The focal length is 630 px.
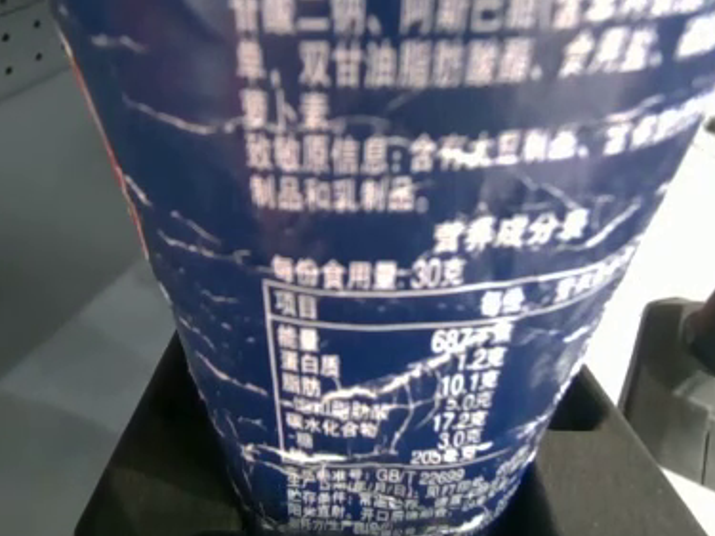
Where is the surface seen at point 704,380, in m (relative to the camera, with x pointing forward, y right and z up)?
(0.506, 0.269, -0.088)

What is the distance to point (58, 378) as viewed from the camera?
0.28 metres

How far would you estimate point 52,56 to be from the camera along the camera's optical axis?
41.6 cm

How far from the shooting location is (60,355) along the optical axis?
0.29m

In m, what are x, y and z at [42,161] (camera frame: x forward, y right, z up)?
(0.371, -0.194, 0.066)

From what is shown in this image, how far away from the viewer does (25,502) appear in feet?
0.80

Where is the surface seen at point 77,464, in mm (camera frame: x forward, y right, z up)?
(260, -121, -85)

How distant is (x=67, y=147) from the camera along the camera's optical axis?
15.15 inches

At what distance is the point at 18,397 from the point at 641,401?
0.42 metres

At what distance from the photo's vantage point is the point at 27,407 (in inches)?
10.60

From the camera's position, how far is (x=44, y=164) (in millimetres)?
370

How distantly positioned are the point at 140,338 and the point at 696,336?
431mm

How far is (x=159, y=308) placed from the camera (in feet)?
1.08

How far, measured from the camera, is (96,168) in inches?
14.97
